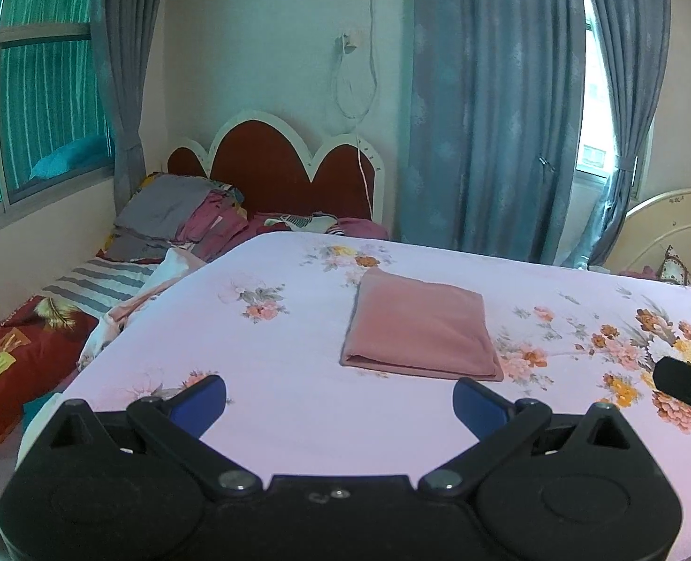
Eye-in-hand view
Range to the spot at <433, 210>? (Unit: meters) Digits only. 1.67
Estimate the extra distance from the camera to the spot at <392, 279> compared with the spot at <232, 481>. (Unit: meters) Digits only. 0.69
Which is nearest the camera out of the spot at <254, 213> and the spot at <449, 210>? spot at <449, 210>
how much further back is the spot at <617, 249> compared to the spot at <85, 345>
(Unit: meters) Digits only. 0.67
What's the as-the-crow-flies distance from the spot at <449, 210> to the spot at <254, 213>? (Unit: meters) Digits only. 1.05
